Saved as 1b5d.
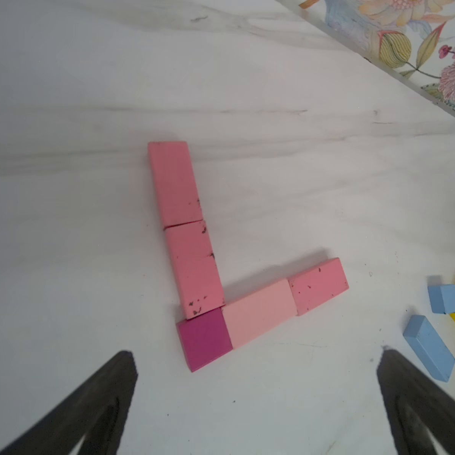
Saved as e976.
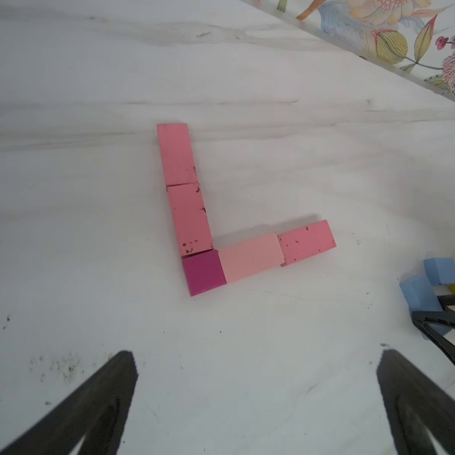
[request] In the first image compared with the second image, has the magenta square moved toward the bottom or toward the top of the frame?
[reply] Toward the bottom.
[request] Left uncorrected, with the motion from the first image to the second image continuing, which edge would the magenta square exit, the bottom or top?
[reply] Top.
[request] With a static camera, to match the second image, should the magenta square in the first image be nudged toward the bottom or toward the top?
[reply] Toward the top.
